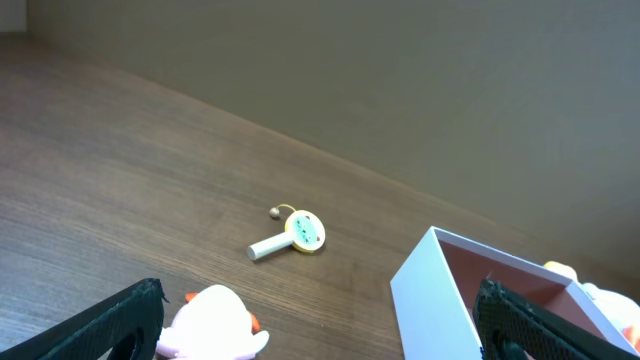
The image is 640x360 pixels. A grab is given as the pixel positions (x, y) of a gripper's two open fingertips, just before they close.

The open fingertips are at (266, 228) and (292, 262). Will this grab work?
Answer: Yes

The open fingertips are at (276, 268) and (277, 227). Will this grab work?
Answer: No

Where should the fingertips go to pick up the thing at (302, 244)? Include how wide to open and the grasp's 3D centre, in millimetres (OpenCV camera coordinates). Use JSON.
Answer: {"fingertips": [[271, 226], [333, 245]], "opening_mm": 77, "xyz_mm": [-22, 64, 378]}

